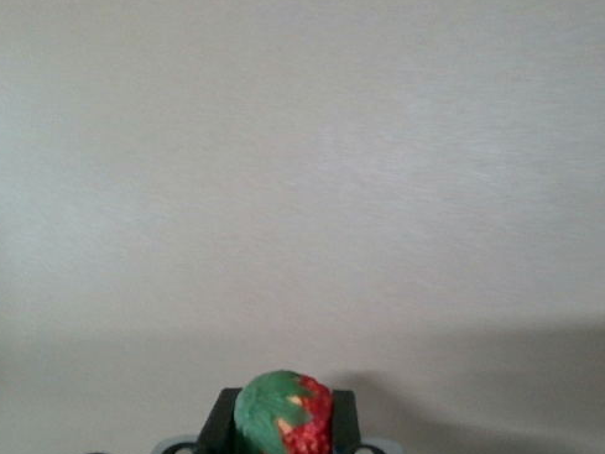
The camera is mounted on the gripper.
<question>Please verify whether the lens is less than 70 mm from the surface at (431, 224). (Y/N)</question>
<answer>N</answer>
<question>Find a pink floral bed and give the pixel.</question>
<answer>not in the image</answer>
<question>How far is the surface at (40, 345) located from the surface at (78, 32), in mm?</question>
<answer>166</answer>
